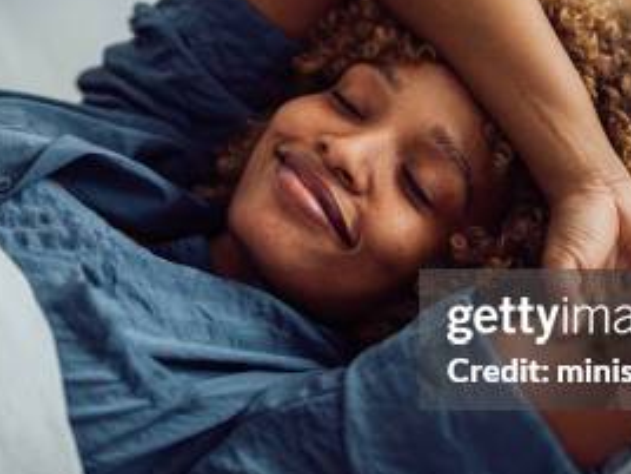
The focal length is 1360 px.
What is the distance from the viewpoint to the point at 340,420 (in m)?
0.74

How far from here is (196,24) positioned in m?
0.99

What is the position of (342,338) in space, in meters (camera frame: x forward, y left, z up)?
(0.92, -0.02, -0.07)

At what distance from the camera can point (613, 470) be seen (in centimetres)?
78

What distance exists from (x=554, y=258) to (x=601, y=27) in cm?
23

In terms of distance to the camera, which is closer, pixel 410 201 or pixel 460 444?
pixel 460 444

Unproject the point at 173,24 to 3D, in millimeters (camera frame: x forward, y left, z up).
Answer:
(994, 105, 156)

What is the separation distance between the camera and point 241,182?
92 centimetres

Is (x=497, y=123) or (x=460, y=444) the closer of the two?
(x=460, y=444)

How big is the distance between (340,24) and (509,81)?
17 centimetres

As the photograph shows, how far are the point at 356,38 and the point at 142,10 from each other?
0.16m

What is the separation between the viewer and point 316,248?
2.84 feet

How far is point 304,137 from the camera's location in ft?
2.93

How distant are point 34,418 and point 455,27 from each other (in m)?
0.39

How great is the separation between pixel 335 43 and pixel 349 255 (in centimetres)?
20

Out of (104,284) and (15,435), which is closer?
(15,435)

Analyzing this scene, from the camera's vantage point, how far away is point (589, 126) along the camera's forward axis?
87 cm

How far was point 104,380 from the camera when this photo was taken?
788 millimetres

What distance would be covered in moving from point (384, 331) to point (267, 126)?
168mm

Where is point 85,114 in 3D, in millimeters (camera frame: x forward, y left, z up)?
(970, 164, 88)

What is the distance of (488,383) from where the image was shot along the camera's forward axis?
732 millimetres
